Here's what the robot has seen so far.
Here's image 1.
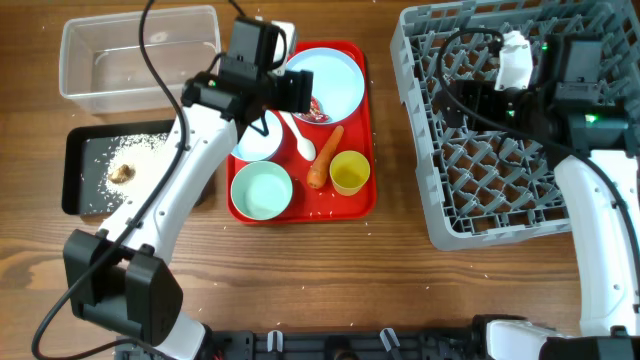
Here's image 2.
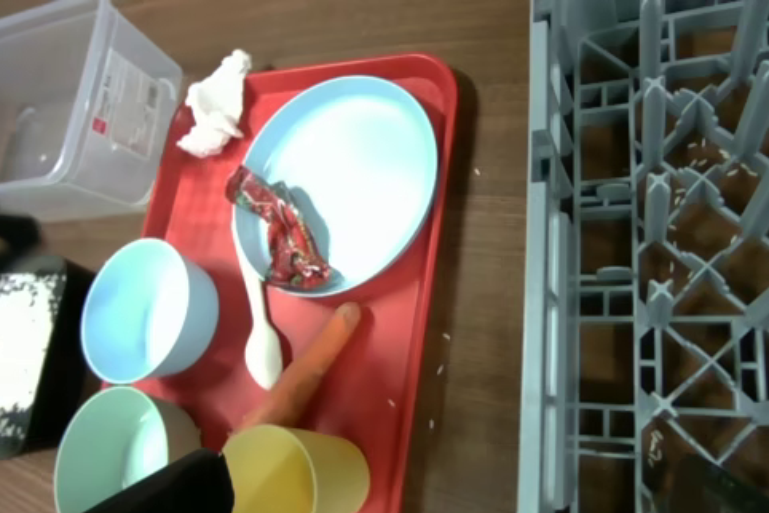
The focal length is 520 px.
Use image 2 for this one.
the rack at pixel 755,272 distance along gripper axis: 205 mm.
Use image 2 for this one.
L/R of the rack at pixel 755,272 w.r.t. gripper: Right.
